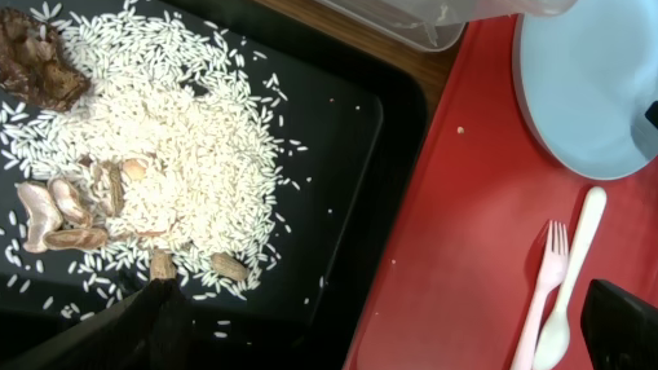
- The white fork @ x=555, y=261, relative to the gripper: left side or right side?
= right
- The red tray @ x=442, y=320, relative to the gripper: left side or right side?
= right
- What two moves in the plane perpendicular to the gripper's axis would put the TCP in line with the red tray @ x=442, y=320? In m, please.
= right 0.039, down 0.164
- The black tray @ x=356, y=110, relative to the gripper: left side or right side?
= left
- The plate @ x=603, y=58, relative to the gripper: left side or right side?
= right
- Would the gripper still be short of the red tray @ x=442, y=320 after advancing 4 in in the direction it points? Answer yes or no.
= Yes
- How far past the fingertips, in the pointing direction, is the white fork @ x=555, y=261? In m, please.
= 0.186
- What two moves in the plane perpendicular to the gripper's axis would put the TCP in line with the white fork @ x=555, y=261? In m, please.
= right 0.131, down 0.149
